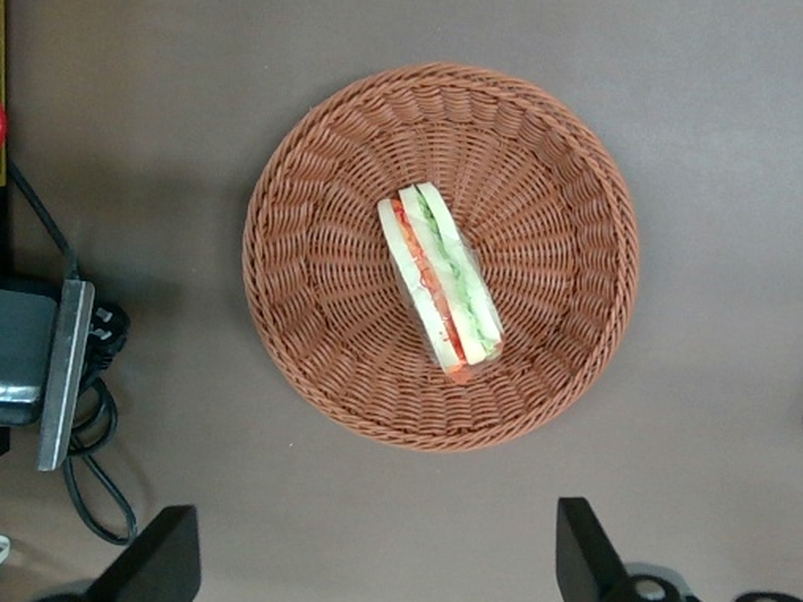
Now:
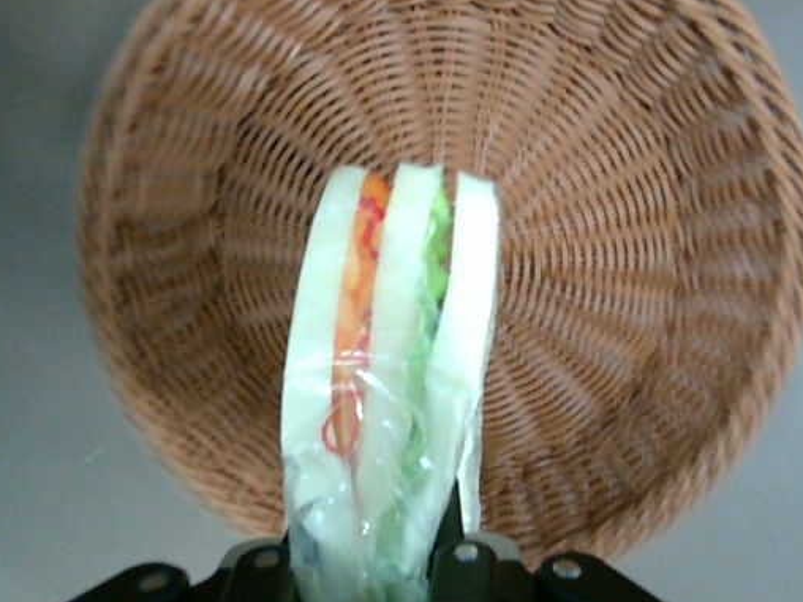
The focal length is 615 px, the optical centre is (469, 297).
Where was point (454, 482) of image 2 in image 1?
moved
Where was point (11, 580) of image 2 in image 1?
[273, 534]
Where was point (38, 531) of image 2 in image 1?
[278, 500]
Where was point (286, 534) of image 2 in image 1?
on the gripper
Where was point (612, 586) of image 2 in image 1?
on the gripper
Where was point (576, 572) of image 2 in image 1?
on the gripper
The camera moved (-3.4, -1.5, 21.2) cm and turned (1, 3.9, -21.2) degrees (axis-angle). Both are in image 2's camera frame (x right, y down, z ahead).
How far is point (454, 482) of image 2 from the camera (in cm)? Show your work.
In image 1: it moved, so can't triangulate
Depth by eye ≈ 13.2 cm
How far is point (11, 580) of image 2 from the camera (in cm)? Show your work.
In image 1: (273, 534)
Lens distortion: small
Without the rotation = (273, 534) rotated by (-1, -3.9, 21.2) degrees = (147, 455)
Shift in x = 147 - 11 = 136 px
Pixels from centre = 147 - 469 = -322 px
Depth = (focal length × move right - pixels from centre × move ahead) / shift = (615 × (-3.4) - (-322) × 21.2) / 136 = (-2091 - (-6826.4)) / 136 = 4735.4 / 136 = 34.8 cm
